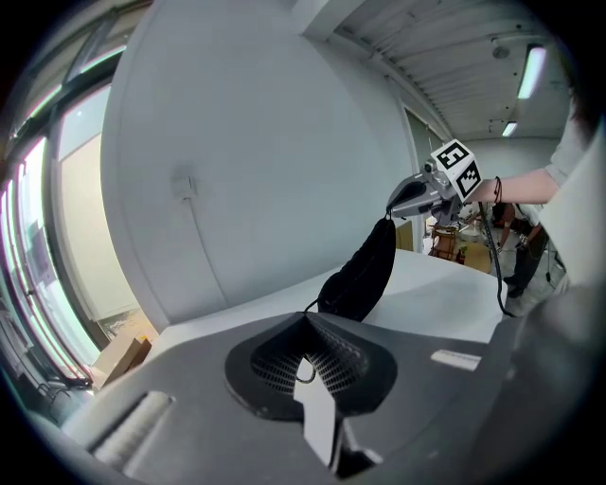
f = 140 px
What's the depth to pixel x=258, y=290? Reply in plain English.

The range from the camera to pixel x=258, y=290 is 644 mm.

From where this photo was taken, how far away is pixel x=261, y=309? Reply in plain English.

In this image, the depth of pixel x=261, y=309 is roughly 487 mm.

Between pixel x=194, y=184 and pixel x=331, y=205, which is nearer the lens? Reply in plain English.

Comparing how far pixel x=331, y=205 and pixel x=194, y=184 are from the camera, the nearer is pixel x=194, y=184.

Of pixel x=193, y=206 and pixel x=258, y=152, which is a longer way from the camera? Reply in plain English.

Looking at pixel x=193, y=206 and pixel x=258, y=152, the one further back is pixel x=258, y=152.

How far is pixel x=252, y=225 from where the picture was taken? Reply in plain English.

Along the camera's viewing axis, pixel x=252, y=225 is 596 mm out.

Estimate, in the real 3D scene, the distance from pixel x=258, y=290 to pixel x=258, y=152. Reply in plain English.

The Euclidean distance from pixel x=258, y=290 to pixel x=258, y=152 measures 633 mm.

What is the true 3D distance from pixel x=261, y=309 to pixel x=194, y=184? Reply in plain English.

Pixel x=261, y=309 and pixel x=194, y=184 are 553 mm apart.

